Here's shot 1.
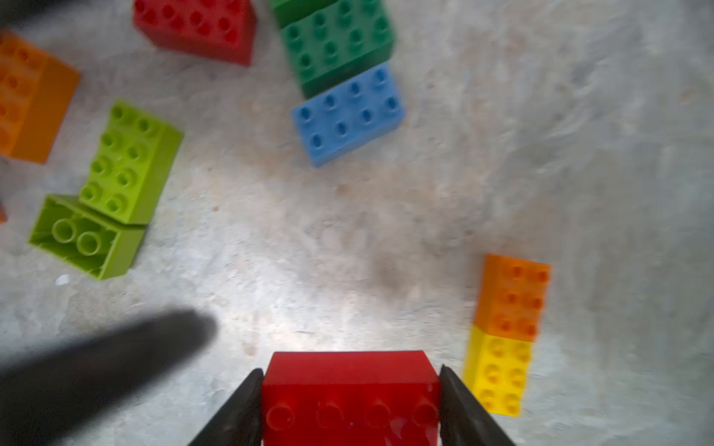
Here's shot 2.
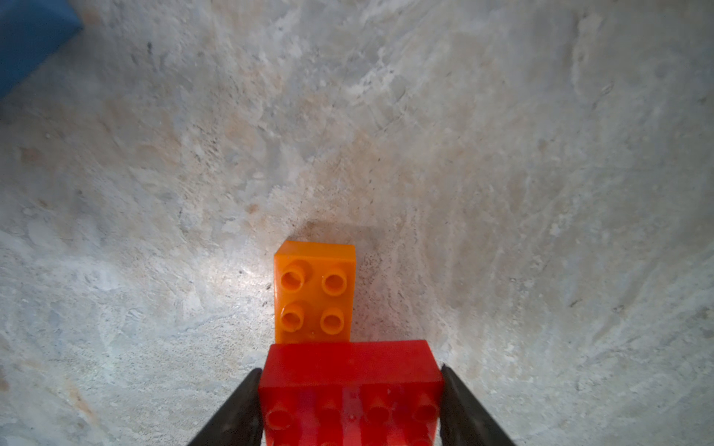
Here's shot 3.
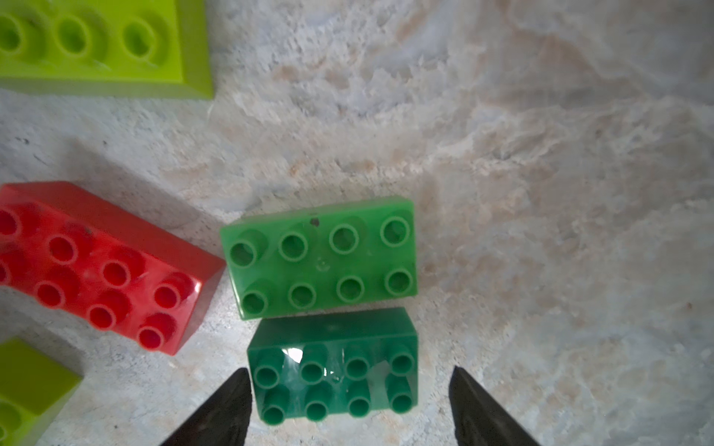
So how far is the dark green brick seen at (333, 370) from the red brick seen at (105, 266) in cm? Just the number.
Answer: 8.3
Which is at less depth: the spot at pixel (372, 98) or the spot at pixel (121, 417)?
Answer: spot at pixel (372, 98)
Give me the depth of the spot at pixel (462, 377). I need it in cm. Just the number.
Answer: 8.5
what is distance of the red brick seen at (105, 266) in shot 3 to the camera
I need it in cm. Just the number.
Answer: 8.0
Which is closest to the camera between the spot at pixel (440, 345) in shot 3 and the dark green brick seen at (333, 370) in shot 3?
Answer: dark green brick seen at (333, 370) in shot 3
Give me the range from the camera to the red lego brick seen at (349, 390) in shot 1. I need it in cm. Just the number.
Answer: 7.8
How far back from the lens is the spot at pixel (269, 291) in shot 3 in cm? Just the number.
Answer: 8.6
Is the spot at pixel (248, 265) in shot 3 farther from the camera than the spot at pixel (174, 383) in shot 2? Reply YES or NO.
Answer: NO.
